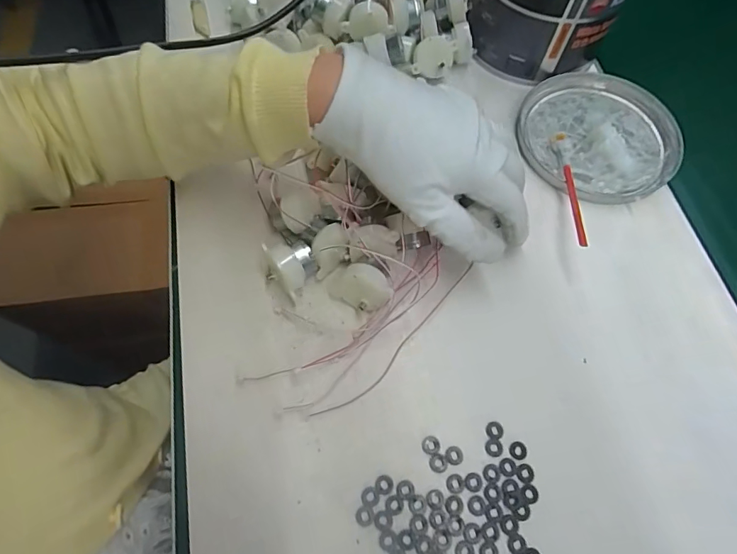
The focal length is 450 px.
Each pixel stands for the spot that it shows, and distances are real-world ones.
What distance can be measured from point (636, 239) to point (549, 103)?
0.475 ft

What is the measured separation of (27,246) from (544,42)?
629mm

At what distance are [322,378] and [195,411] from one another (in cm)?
7.7

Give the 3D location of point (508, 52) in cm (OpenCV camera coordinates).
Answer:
(12.3, -19.6, 39.1)

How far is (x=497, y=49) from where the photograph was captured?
0.40 metres

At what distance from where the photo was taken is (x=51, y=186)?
10.79 inches

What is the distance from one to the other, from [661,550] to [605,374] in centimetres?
10.1

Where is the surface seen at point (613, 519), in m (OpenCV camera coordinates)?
(0.142, 0.140, 0.254)

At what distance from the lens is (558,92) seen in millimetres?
398

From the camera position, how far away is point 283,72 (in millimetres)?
247

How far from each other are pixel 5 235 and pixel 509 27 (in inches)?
24.64

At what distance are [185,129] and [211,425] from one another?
17.5 centimetres

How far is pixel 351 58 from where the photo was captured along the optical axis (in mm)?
242

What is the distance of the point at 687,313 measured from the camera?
0.998 ft

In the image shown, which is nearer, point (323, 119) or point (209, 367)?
point (323, 119)

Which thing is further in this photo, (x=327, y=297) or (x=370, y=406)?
(x=327, y=297)

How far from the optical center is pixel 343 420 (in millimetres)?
274

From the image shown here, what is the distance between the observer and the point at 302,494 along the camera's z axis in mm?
255

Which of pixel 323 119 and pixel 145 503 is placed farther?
pixel 145 503

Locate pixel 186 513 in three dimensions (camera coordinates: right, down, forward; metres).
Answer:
(-0.099, 0.128, 0.241)

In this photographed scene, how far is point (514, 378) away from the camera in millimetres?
288
